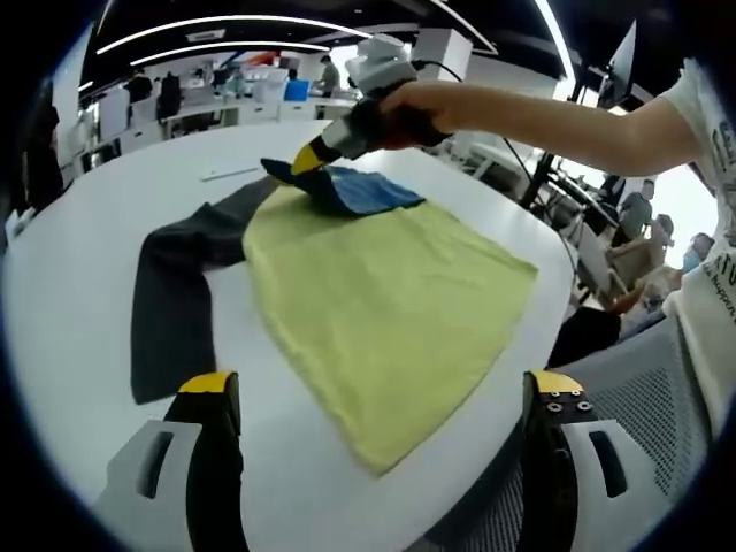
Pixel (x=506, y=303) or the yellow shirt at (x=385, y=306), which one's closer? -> the yellow shirt at (x=385, y=306)
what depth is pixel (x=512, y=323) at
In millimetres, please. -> 252 mm
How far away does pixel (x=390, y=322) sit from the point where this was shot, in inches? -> 8.7 in
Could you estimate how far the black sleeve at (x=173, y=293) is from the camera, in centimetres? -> 17.4 cm
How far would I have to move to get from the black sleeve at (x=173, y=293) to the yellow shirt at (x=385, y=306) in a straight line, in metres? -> 0.216 m
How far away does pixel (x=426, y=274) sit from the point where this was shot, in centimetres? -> 28.3 cm
